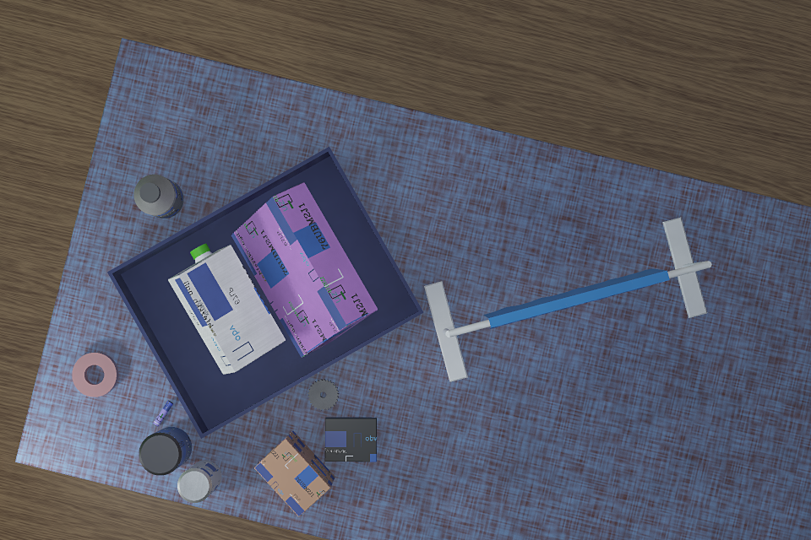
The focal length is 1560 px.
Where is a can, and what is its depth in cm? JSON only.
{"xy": [165, 450], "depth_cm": 238.7}
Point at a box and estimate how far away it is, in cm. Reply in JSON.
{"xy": [296, 473], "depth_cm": 235.3}
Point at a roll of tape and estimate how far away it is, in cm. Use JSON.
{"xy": [83, 379], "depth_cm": 249.3}
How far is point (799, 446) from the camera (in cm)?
250.8
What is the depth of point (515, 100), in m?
3.459
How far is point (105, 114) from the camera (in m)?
2.522
